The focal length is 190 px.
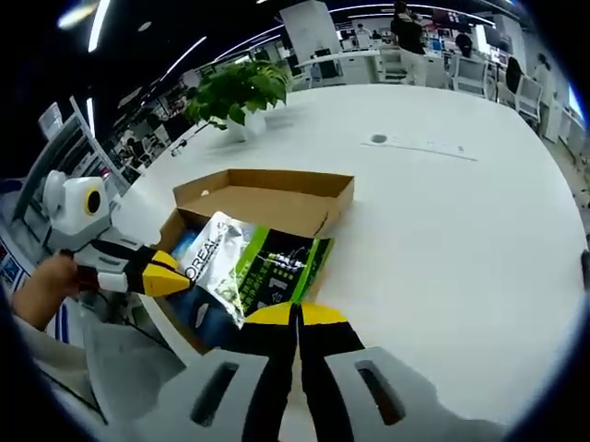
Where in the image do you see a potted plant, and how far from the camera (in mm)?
[235,92], 488 mm

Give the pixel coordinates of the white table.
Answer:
(442, 212)

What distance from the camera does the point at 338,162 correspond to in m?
0.400

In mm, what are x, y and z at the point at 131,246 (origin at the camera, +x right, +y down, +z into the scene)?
(-176, 31, 151)

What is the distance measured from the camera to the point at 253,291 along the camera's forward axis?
0.464 feet

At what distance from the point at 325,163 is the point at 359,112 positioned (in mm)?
287

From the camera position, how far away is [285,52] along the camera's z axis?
4058 mm

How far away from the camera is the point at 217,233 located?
0.608 ft

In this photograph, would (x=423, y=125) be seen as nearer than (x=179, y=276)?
No

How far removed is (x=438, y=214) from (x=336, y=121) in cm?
42.4

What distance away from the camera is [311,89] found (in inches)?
35.34

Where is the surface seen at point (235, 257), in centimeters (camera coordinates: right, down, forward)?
(-5.3, 3.5, 16.4)

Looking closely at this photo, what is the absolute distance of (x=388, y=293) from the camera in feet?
0.685

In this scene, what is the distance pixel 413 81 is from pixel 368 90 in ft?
6.583

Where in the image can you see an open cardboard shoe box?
(267, 189)

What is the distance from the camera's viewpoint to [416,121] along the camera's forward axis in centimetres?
42.5

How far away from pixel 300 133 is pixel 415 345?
0.575 meters

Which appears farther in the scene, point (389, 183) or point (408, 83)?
point (408, 83)

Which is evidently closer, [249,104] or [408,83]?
[249,104]

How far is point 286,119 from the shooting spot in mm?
678
